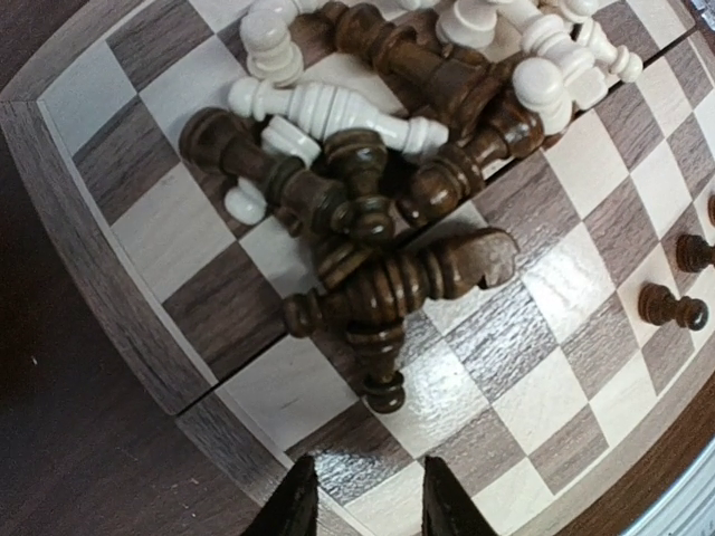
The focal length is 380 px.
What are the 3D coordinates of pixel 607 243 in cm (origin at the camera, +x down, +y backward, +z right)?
(-1.2, -11.3, 8.3)

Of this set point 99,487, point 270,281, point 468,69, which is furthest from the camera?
point 99,487

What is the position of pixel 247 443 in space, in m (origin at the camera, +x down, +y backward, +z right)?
(0.052, -0.107, -0.038)

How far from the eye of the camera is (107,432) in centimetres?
12.6

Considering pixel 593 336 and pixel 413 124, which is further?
pixel 593 336

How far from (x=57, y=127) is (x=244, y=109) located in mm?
74

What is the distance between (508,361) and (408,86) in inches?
3.54

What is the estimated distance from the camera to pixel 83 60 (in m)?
0.09

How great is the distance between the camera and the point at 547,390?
4.56 inches

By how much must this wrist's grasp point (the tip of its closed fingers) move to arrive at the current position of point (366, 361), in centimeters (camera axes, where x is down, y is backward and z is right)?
(-3.2, -0.4, -0.1)

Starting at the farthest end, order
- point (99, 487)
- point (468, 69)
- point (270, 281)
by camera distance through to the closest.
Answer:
1. point (99, 487)
2. point (270, 281)
3. point (468, 69)

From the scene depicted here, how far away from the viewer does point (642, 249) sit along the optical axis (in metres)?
0.12

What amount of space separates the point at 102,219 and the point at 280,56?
72 millimetres

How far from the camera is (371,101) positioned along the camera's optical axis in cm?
10.1

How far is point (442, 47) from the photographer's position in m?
0.10

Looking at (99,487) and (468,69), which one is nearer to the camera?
(468,69)

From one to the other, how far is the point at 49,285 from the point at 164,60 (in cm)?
10.2

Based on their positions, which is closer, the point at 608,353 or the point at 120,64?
the point at 120,64

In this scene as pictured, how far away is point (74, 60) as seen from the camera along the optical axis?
3.48 inches

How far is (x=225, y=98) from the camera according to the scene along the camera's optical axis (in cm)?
9.6

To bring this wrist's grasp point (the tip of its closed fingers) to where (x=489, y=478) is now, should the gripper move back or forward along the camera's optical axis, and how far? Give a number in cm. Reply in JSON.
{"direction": "forward", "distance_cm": 2.4}

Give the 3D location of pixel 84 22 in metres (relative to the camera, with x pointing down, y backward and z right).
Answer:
(-0.093, -0.087, -0.102)

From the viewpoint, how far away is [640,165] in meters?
0.11

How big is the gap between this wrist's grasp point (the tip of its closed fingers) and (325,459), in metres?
0.02

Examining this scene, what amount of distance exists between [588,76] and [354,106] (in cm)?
6.5

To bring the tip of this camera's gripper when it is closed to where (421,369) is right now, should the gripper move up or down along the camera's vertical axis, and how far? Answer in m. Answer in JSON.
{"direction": "up", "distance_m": 0.026}

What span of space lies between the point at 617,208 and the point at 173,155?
0.15 meters
